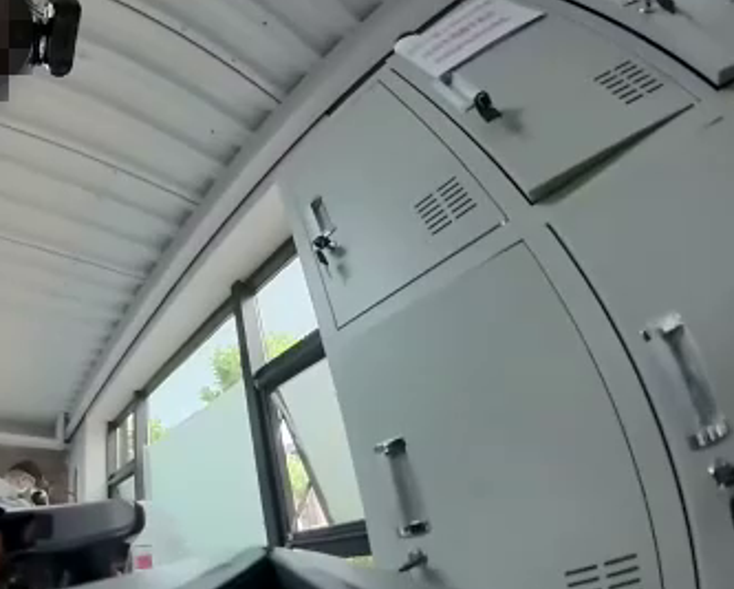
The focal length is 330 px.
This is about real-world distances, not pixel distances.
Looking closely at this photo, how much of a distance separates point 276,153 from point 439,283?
1.47m

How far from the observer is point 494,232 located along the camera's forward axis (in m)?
0.40

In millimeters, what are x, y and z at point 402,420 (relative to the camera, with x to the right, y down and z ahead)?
(45, 142, 374)

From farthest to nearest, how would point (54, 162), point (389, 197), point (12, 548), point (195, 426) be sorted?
point (195, 426)
point (54, 162)
point (389, 197)
point (12, 548)

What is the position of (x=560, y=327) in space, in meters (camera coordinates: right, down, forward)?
(0.191, 0.024, 0.324)

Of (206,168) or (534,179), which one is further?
(206,168)

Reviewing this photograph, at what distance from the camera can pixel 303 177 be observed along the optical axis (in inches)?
26.56

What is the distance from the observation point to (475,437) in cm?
32.3

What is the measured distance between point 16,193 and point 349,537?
7.831ft

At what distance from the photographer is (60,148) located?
124.0cm

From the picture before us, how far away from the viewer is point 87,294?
6.309 ft

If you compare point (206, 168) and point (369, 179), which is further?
point (206, 168)

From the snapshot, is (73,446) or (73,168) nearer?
(73,168)

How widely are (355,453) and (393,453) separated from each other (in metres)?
0.05

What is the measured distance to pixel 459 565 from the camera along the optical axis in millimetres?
269

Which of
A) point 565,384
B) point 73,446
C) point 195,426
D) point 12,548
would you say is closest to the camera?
point 12,548

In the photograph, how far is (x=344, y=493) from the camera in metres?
1.31

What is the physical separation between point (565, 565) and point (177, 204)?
217.3 cm

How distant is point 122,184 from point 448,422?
6.535 feet

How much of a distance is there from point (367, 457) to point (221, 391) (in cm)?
181.7

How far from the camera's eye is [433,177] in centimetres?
48.6

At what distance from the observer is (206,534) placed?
153.3 cm

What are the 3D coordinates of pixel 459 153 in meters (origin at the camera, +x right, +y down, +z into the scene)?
(0.129, -0.194, 0.474)
